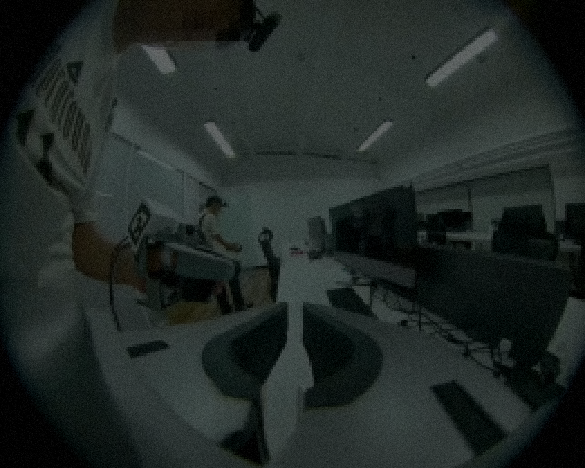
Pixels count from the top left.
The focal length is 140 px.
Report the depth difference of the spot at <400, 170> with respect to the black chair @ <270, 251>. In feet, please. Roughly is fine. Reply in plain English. by 6 feet
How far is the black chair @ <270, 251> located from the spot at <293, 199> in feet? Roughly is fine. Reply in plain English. roughly 9 feet
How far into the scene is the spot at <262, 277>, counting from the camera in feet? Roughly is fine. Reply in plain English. It's roughly 10 feet from the lens.
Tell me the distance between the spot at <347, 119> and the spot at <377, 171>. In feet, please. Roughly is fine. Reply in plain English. About 8 feet.
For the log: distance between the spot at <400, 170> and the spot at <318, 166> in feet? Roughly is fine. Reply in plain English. Best guess: 8 feet.
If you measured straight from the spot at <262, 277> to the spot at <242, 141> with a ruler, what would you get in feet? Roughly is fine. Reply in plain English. ~12 feet
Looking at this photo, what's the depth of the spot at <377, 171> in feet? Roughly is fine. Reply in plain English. Maybe 14 feet.
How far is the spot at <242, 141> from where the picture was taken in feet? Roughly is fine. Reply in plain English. The depth is 11 feet.
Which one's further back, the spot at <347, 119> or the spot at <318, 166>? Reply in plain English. The spot at <318, 166> is the farther one.
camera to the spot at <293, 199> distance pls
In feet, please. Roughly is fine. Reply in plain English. Maybe 13 feet.
